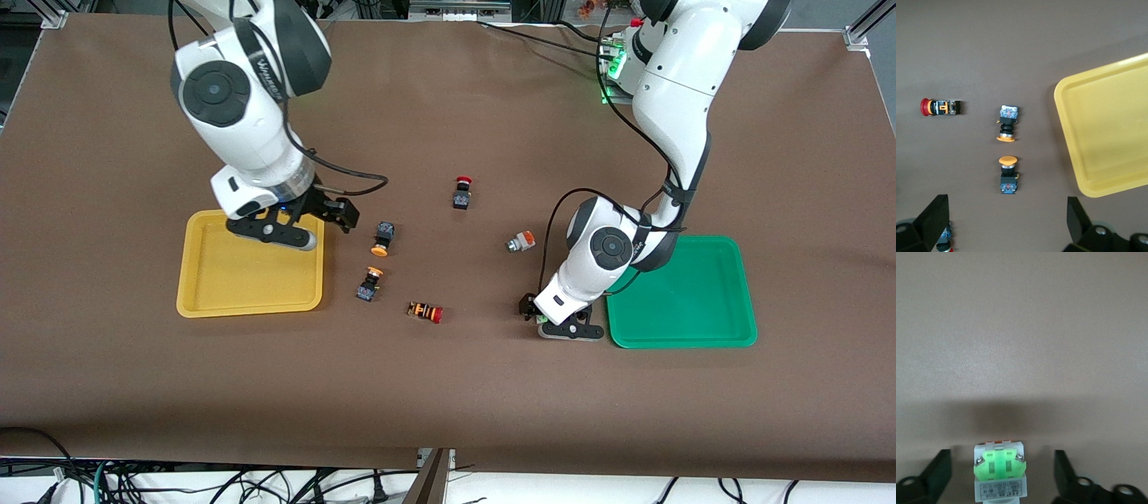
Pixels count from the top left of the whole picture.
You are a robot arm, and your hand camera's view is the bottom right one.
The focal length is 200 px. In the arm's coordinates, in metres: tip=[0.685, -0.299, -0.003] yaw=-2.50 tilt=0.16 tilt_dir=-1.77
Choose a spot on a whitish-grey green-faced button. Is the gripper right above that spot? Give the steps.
Whitish-grey green-faced button: pixel (1000, 473)
Spot straight below the gripper: (1002, 457)
Error right in the image ≈ -0.003 m
Error up in the image ≈ -0.005 m
Image right, in the arm's axes = (cos(yaw), sin(yaw)) = (cos(-2.50), sin(-2.50)) = (-0.801, -0.598)
Image up, in the arm's axes = (-sin(yaw), cos(yaw)) = (0.598, -0.801)
Move = error right × image right + error up × image up = -0.003 × (-0.801, -0.598) + (-0.005) × (0.598, -0.801) = (-0.001, 0.006) m
Target = tip + move = (0.685, -0.299) + (-0.001, 0.006) = (0.684, -0.293) m
Length of the move = √((-0.001)² + 0.006²) = 0.006 m
Lined up (within 0.02 m)? 0.006 < 0.02, so yes
